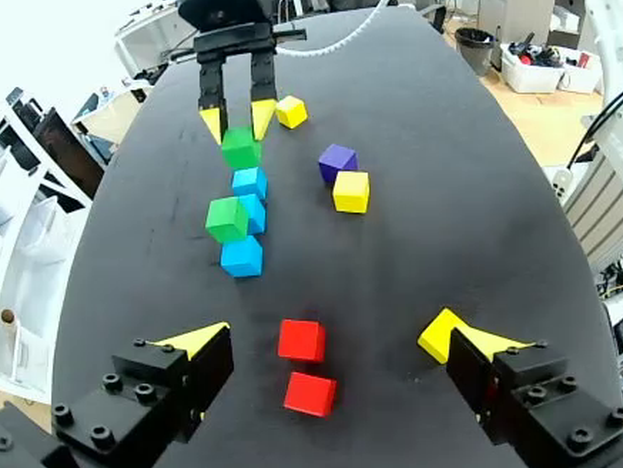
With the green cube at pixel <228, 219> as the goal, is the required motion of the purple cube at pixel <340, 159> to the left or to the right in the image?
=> left
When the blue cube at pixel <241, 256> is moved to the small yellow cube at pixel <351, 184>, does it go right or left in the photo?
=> right
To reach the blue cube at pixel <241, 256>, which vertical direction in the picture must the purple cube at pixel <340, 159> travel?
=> down
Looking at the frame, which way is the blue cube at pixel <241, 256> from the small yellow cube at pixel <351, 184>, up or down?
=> down
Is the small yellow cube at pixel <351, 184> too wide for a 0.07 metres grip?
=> No.
